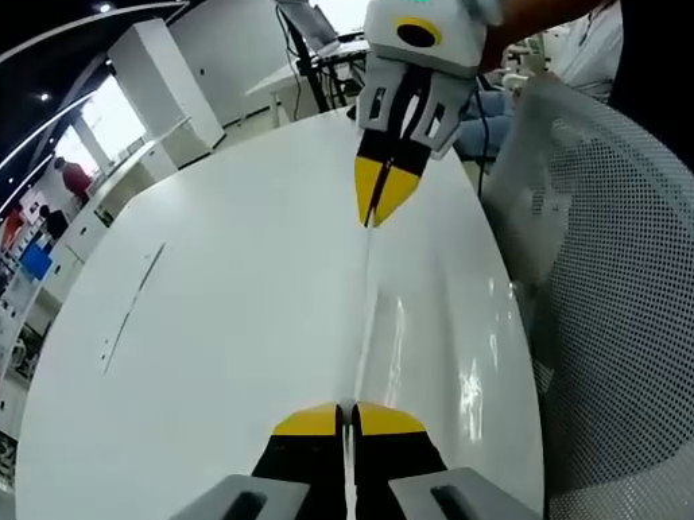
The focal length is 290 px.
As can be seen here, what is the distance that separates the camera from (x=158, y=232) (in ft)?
1.89

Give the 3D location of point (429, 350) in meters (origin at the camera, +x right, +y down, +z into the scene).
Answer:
(0.069, 0.075, 0.222)

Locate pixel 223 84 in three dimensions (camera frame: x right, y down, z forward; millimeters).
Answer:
(-1974, -2865, 3664)

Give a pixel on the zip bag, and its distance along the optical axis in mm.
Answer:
(364,318), 263 mm

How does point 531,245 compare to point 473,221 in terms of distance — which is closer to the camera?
point 531,245

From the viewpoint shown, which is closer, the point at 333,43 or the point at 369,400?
the point at 369,400

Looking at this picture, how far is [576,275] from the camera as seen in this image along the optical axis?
7.10 inches

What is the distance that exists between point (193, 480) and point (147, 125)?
462.5 centimetres

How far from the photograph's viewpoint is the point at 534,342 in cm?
21.0

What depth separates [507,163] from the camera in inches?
10.50

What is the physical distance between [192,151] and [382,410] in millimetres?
4220

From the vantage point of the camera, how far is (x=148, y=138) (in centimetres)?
346.1

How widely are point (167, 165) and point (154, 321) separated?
2910 mm

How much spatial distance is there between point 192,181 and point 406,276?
72.5cm

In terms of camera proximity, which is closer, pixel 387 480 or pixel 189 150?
pixel 387 480

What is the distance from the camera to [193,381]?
26.9cm

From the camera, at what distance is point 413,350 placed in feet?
0.74

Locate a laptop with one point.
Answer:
(306, 22)

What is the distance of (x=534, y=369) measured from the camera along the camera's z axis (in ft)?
0.64
